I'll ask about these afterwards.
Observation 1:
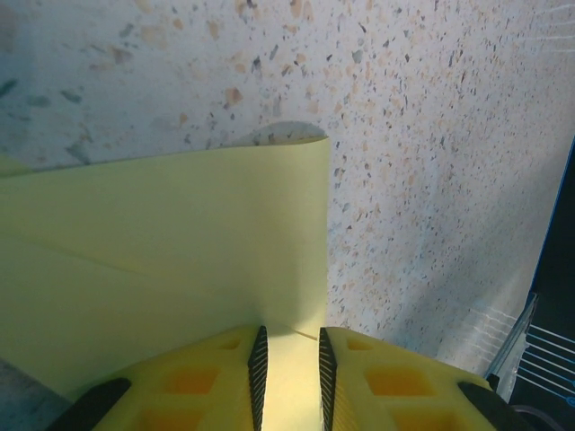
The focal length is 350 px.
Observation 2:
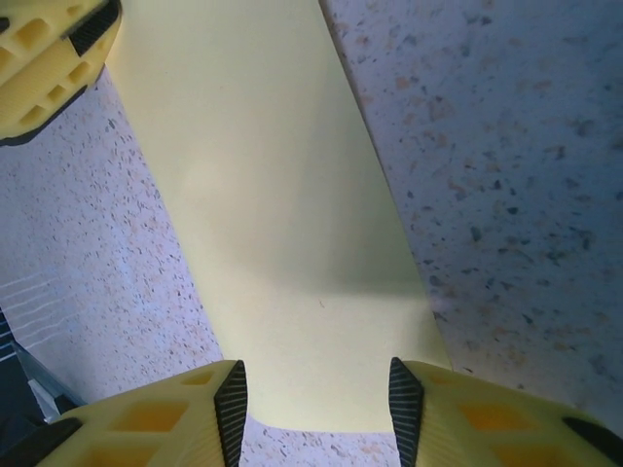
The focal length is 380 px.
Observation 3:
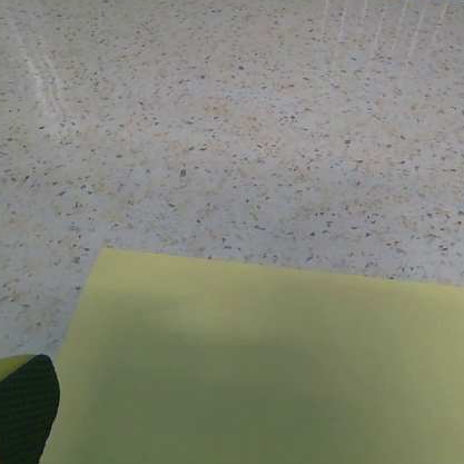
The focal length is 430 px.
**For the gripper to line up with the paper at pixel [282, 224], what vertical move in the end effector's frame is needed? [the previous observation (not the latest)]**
Up 2.4 cm.

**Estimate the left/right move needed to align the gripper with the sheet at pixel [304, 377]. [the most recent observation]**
Right 1.5 cm.

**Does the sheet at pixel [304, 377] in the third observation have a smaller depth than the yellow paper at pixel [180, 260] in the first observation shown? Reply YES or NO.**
NO.

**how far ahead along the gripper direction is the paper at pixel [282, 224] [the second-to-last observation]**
3.9 cm.

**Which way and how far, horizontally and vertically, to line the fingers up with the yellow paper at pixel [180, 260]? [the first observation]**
Left 2.3 cm, up 3.3 cm.

